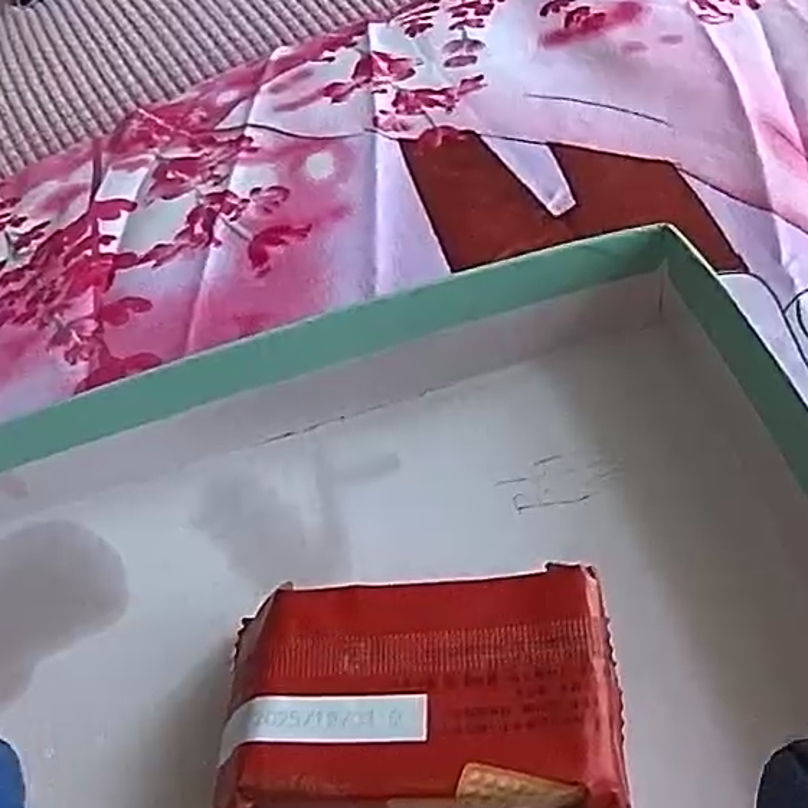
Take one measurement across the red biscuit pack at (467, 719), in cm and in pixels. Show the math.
Actual span ≈ 6.8 cm
Edge pixels: (223, 737), (621, 708)
Span in the image = √((621 − 223)² + (737 − 708)²) = 399 px
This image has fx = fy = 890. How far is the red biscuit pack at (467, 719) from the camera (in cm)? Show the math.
Depth = focal length × actual span / span in the image = 890 × 6.8 / 399 = 15.2 cm
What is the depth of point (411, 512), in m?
0.196
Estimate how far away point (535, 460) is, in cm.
19.7
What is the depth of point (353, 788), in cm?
13.6
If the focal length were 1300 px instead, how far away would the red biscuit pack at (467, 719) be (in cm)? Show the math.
Depth = focal length × actual span / span in the image = 1300 × 6.8 / 399 = 22.2 cm
